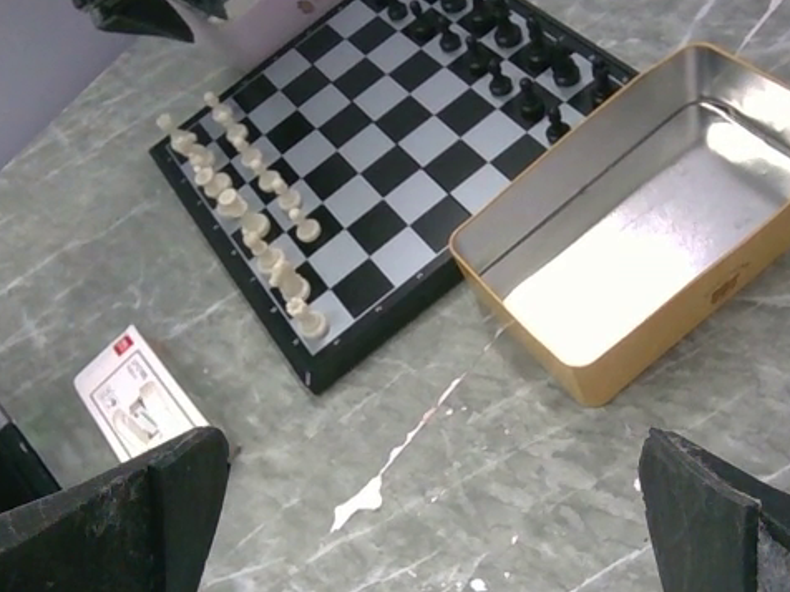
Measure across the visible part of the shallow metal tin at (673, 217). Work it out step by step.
Physical size ≈ 12.9 cm
Endpoints: (588, 118), (736, 291)
Size in pixels = √((736 − 588)² + (291 − 118)²) = 228 px
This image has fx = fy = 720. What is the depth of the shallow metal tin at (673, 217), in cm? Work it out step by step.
Depth = focal length × physical size / size in pixels = 720 × 12.9 / 228 = 40.7 cm
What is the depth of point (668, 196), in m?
0.42
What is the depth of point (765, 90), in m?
0.39
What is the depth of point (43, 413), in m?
0.50
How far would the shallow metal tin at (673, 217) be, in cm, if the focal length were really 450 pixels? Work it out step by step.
Depth = focal length × physical size / size in pixels = 450 × 12.9 / 228 = 25.5 cm
